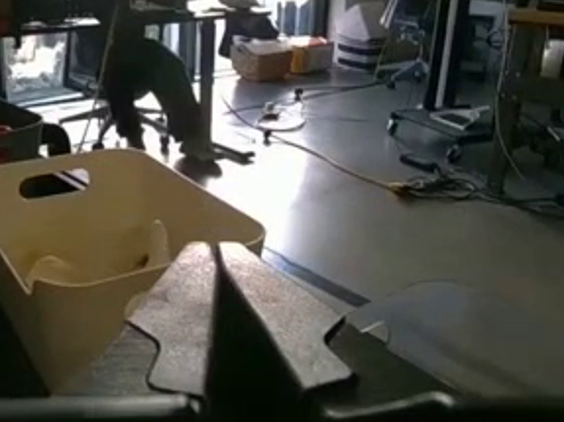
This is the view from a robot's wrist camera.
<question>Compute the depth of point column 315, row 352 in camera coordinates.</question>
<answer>71 mm</answer>
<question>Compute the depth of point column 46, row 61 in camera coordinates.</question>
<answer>3225 mm</answer>
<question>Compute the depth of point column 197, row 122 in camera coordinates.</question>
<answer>3224 mm</answer>
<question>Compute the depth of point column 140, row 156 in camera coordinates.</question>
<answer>489 mm</answer>
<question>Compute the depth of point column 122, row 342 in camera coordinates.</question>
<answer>69 mm</answer>
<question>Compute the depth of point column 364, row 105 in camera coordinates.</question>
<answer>4367 mm</answer>
